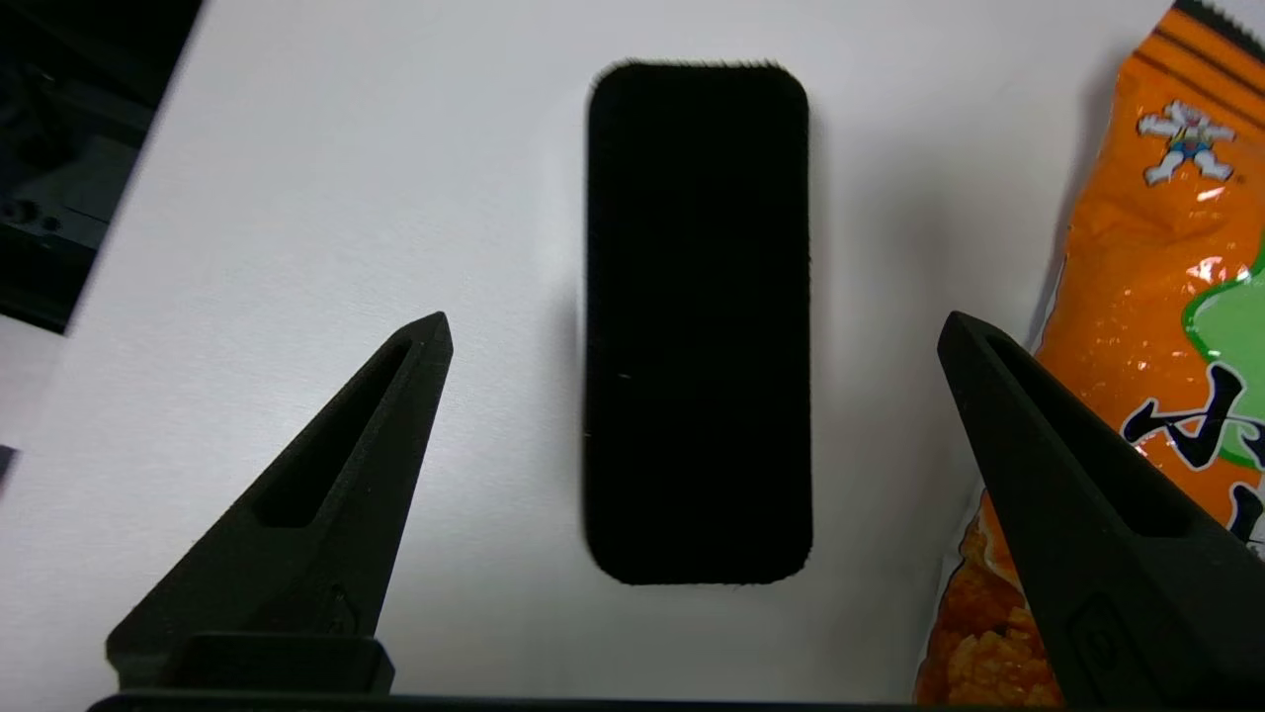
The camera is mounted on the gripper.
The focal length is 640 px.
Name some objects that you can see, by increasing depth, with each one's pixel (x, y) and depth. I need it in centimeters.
orange snack bag: [1156, 320]; 15.7 cm
black rectangular block: [642, 385]; 17.3 cm

